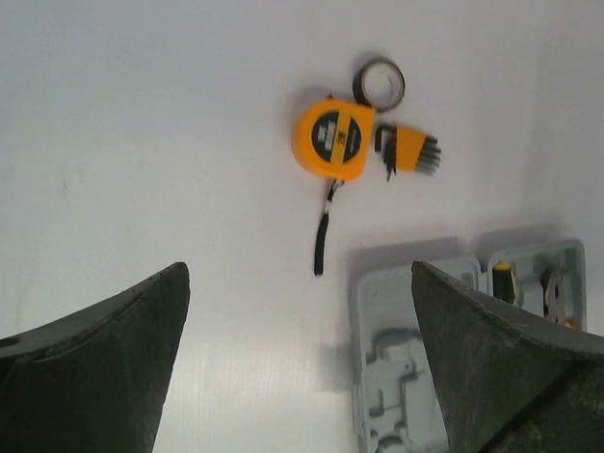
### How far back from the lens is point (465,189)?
The depth is 34.5 cm.

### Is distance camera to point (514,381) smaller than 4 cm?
No

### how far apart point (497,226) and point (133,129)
Looks like 32.8 cm.

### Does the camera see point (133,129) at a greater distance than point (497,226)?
No

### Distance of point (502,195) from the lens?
It's about 35.7 cm away.

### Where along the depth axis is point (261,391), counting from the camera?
Roughly 29.9 cm from the viewpoint.

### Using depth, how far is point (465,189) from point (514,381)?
Somewhere around 29.6 cm.

